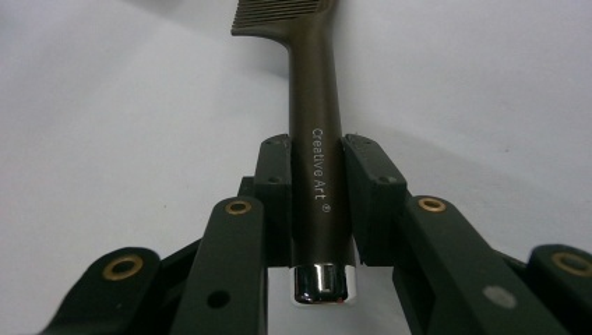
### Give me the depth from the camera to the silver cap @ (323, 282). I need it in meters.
It's roughly 0.077 meters from the lens.

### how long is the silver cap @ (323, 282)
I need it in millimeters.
I'd guess 17 millimeters.

